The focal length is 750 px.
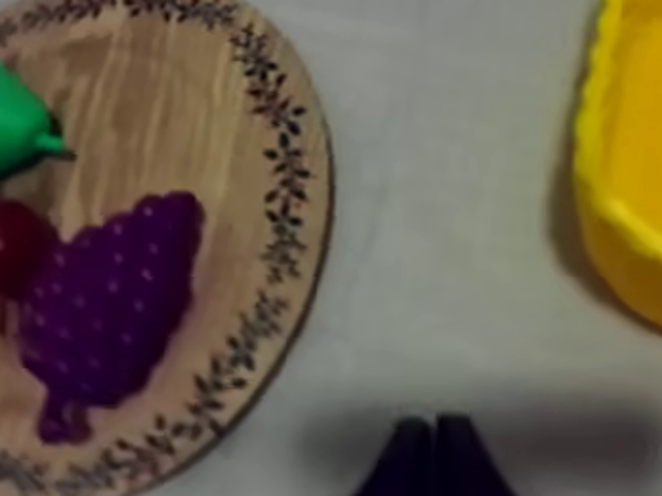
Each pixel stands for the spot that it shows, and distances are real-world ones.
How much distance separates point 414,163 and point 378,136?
2.4cm

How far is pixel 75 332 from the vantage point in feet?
0.995

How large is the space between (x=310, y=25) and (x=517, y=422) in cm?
23.8

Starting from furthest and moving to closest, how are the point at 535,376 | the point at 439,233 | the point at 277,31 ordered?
the point at 277,31, the point at 439,233, the point at 535,376

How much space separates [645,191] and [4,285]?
12.56 inches

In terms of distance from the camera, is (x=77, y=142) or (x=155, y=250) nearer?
(x=155, y=250)

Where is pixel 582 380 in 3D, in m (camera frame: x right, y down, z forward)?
(0.113, 0.060, 0.317)

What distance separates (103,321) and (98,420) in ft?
0.189

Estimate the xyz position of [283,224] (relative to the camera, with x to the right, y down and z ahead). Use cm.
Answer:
(-2.2, -1.1, 34.7)

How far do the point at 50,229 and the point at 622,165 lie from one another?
0.947 ft

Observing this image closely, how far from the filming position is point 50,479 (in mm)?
325

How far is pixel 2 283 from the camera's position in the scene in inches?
13.45

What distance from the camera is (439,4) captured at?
396 millimetres

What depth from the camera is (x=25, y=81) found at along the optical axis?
41.2 centimetres

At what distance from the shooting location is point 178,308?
1.111 ft

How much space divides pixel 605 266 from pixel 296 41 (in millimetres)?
210

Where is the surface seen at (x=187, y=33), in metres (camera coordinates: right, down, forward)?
(-0.082, -0.119, 0.398)

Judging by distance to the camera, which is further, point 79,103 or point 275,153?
point 79,103

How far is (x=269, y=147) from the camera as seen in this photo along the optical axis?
1.190ft

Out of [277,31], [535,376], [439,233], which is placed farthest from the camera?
[277,31]

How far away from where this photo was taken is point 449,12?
0.393 m

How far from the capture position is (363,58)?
1.276ft

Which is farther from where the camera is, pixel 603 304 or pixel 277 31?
pixel 277 31
